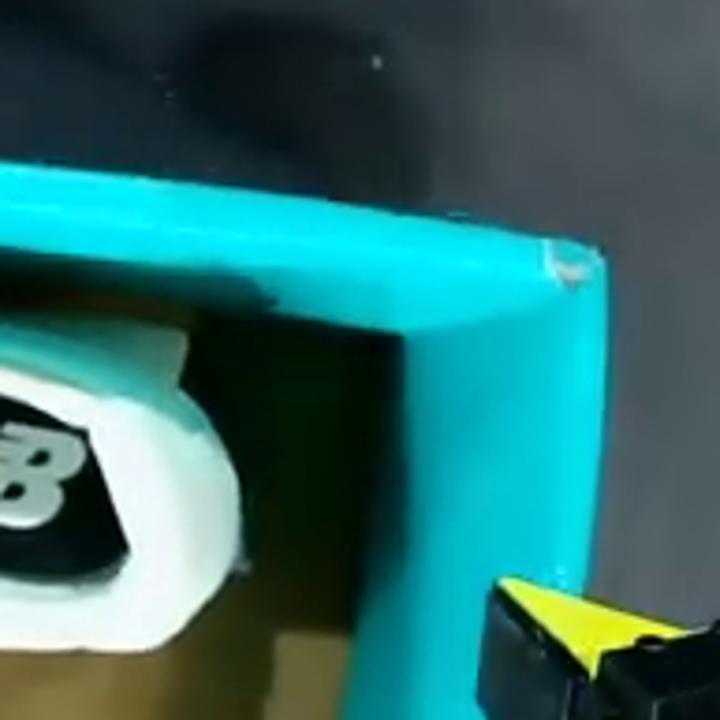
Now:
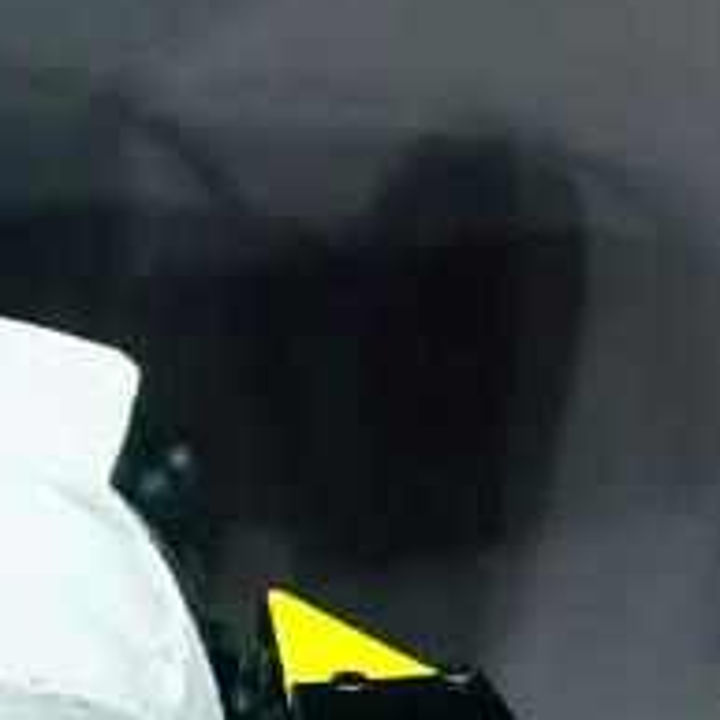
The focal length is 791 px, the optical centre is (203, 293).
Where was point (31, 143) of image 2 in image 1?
out of view
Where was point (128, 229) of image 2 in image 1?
out of view
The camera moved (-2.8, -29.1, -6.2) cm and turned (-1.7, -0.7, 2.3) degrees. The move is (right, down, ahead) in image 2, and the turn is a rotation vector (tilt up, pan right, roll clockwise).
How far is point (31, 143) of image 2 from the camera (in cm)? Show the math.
Same point in image 1: out of view, so can't triangulate
Depth ≈ 35.2 cm
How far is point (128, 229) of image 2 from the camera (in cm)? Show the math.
Same point in image 1: out of view, so can't triangulate
Depth ≈ 35.3 cm
